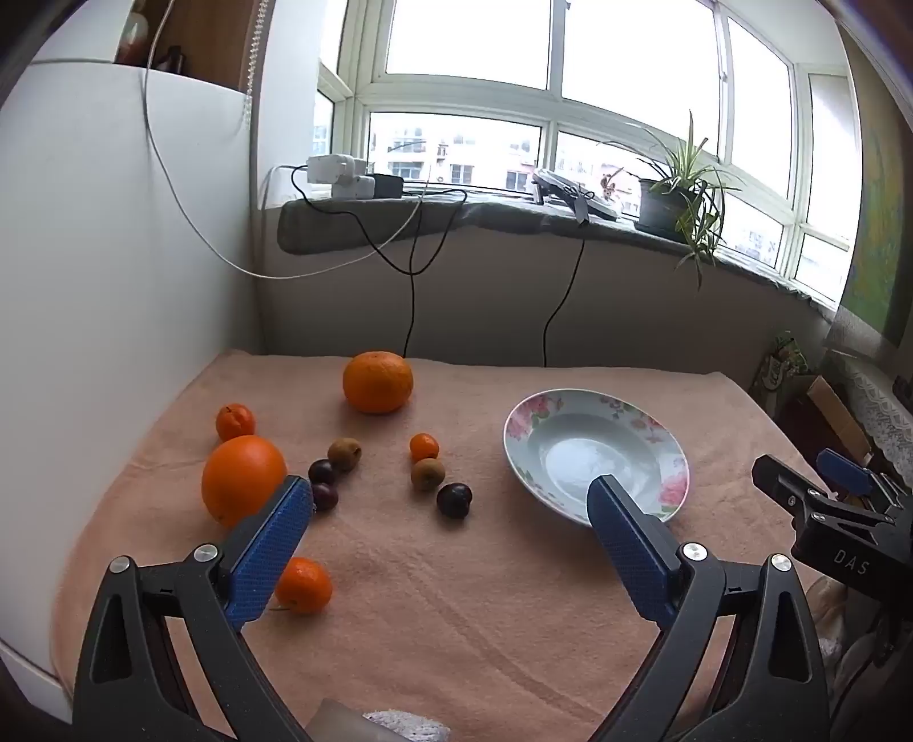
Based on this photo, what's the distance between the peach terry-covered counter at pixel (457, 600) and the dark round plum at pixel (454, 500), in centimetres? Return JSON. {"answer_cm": 7.6}
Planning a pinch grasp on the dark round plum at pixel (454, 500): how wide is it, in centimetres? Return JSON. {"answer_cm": 2.6}
